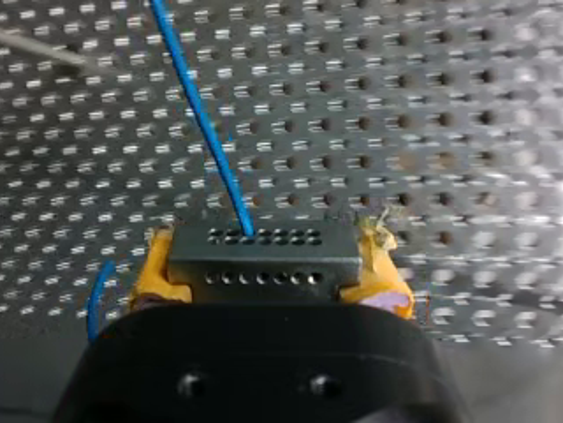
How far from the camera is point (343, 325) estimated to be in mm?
82

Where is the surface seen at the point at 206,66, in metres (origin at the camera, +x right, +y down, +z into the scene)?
(-0.041, -0.080, 0.289)

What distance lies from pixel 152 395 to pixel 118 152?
0.26 metres

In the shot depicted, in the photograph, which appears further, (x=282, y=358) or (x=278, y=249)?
(x=278, y=249)

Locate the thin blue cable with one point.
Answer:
(204, 124)

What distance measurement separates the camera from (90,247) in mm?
316

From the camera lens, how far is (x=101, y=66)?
30.2 cm

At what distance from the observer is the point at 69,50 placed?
304 mm

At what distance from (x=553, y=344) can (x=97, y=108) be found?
0.28m

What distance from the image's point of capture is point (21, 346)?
0.33m

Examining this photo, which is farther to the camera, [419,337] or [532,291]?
[532,291]

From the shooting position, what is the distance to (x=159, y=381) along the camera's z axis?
2.85 inches

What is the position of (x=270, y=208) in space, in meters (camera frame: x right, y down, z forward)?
(-0.006, -0.001, 0.292)

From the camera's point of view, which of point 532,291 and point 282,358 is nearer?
point 282,358

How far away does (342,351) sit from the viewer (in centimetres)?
7.8

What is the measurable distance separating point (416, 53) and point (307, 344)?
223 mm

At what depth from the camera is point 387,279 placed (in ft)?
0.40

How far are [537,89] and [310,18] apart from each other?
0.383 feet

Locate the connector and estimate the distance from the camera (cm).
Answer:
(261, 247), 12.0 cm
